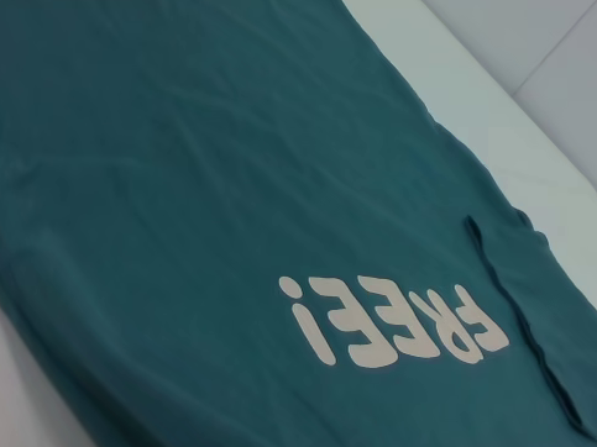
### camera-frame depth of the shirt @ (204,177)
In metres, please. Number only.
0.380

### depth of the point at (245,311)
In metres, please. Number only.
0.318

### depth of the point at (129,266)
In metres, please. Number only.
0.296

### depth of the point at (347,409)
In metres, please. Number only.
0.310

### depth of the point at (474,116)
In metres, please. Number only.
0.818

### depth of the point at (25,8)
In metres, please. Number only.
0.397

